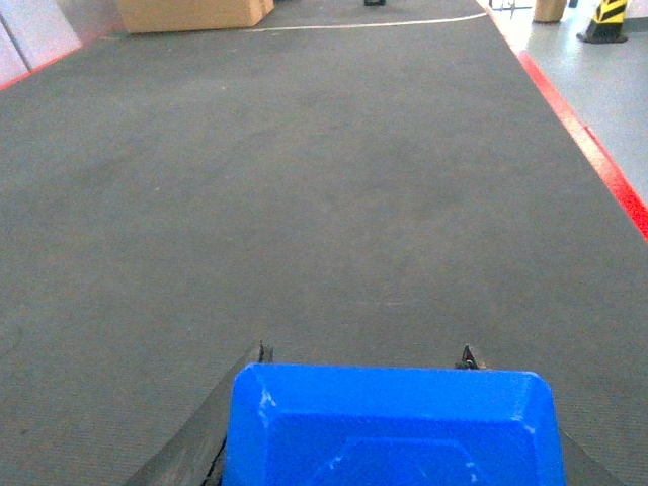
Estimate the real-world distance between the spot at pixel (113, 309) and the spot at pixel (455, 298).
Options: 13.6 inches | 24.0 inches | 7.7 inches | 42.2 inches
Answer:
13.6 inches
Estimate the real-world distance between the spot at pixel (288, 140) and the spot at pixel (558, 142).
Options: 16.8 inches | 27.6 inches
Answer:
16.8 inches
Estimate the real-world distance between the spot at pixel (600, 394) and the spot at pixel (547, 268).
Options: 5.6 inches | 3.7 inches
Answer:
5.6 inches
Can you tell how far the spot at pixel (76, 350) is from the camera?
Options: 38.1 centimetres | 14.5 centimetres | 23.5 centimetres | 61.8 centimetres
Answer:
38.1 centimetres
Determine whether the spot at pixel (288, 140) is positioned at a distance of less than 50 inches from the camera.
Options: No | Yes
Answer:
Yes
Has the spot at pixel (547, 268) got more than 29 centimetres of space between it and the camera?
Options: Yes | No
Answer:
Yes
